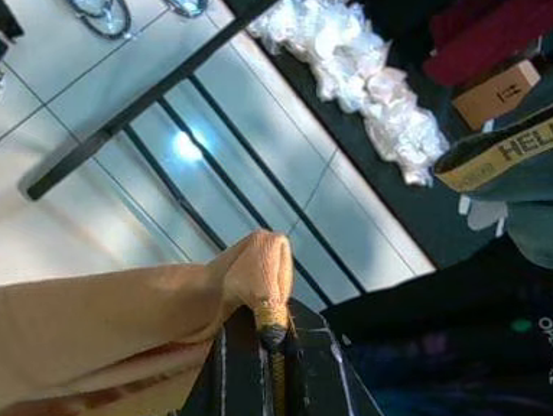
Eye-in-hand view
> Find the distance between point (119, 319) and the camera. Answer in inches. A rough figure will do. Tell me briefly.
The range from the camera to point (119, 319) is 5 inches.
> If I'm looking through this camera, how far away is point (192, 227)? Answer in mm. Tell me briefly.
Point (192, 227) lies at roughly 1108 millimeters from the camera.
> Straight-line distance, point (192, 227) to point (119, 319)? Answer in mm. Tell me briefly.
Straight-line distance, point (192, 227) to point (119, 319): 1001 millimeters.
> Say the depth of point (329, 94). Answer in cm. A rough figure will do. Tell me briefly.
The z-distance from the camera to point (329, 94) is 144 centimeters.
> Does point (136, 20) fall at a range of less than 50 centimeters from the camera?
no
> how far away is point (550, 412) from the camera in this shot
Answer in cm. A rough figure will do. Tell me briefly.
The camera is separated from point (550, 412) by 85 centimeters.
